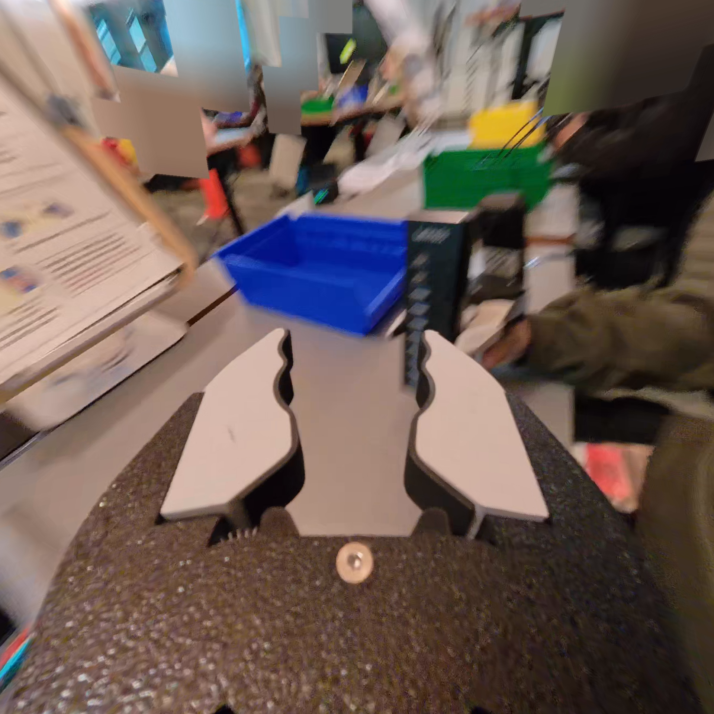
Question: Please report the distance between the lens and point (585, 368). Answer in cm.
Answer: About 32.5 cm

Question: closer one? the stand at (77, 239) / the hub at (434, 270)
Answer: The hub

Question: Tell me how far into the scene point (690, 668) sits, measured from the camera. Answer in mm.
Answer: About 191 mm

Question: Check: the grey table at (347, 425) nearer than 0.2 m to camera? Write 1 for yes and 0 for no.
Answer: 0

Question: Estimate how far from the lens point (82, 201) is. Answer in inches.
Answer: About 15.1 in

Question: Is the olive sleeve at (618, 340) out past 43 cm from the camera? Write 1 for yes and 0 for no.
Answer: 0

